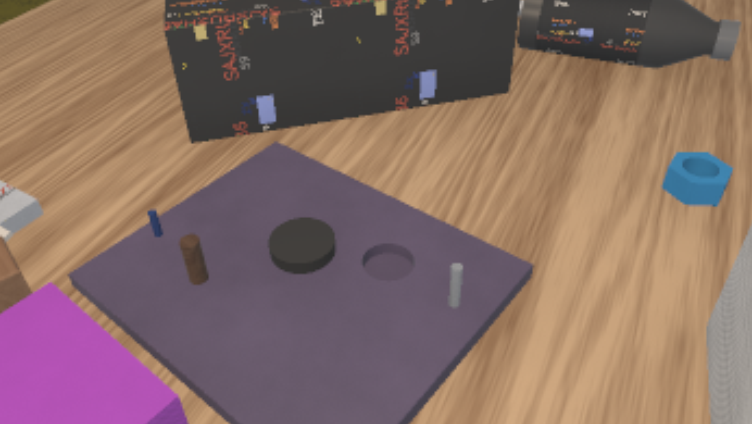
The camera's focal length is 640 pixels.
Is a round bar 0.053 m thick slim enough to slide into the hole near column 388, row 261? No.
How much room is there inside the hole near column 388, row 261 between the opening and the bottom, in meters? 0.008
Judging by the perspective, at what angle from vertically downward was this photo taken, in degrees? 49
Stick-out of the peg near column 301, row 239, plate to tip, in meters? 0.008
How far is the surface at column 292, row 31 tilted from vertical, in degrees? 0
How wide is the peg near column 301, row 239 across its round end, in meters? 0.037
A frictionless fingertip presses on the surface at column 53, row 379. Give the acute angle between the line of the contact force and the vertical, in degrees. 0
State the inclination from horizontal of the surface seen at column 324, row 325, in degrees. 0
